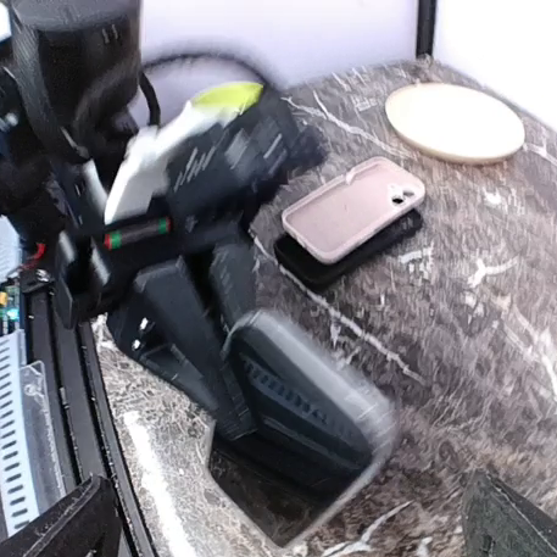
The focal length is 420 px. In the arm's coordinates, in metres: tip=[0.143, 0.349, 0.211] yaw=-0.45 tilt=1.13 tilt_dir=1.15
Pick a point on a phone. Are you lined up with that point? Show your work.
Phone: at (330, 222)
Spot straight below the gripper: (306, 539)
Gap right in the image ≈ 0.027 m
Gap up in the image ≈ 0.297 m
Image right, in the arm's axes = (cos(yaw), sin(yaw)) = (cos(-0.45), sin(-0.45)) = (0.900, -0.435)
Image up, in the arm's axes = (-sin(yaw), cos(yaw)) = (0.435, 0.900)
Move = gap right × image right + gap up × image up = 0.027 × (0.900, -0.435) + 0.297 × (0.435, 0.900) = (0.153, 0.256) m
Target = tip + move = (0.143, 0.349) + (0.153, 0.256) = (0.296, 0.605) m
Distance to move = √(0.153² + 0.256²) = 0.298 m
Lined up (within 0.02 m)? 0.298 ≥ 0.02, so no
